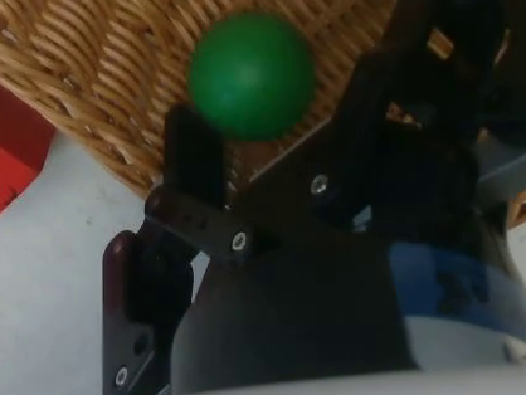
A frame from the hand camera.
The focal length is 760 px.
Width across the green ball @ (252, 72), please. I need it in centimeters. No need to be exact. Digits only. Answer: 4
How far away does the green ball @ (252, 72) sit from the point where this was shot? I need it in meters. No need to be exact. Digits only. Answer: 0.25
